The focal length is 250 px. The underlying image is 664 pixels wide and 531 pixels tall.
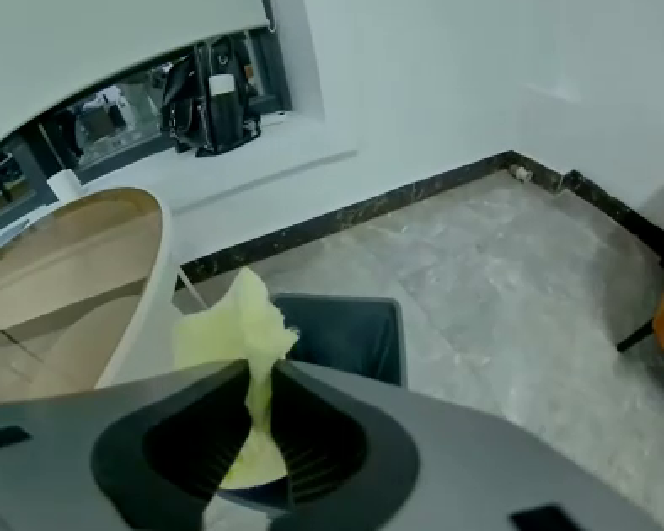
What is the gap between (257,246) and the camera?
79.3 cm

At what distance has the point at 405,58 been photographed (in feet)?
1.93

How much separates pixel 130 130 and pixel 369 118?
85.4cm

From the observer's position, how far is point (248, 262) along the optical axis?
82.1cm

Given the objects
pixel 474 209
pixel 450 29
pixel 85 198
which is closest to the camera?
pixel 85 198

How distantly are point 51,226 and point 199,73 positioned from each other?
19.85 inches

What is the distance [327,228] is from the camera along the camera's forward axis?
2.880 ft

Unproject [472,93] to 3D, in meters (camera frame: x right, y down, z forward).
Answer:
(0.527, -0.577, 0.767)

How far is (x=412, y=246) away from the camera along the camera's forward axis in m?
0.84

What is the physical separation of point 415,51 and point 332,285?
71.7 centimetres

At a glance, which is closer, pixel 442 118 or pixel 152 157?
pixel 152 157

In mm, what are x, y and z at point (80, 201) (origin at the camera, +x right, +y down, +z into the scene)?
(-508, -124, 347)

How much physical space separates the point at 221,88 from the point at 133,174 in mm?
387

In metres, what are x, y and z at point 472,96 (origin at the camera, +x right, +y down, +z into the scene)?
(0.529, -0.569, 0.776)

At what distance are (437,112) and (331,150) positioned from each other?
1.328 feet

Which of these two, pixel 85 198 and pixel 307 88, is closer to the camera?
pixel 85 198

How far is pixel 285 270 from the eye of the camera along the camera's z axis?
80.1 cm

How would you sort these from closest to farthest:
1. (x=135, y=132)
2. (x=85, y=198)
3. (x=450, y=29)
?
(x=85, y=198) → (x=450, y=29) → (x=135, y=132)

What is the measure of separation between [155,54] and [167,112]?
168 mm

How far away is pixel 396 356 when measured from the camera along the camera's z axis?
0.32 meters

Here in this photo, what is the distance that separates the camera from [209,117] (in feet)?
1.63

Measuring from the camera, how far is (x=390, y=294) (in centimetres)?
72.4

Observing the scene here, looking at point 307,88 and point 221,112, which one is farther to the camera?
point 307,88
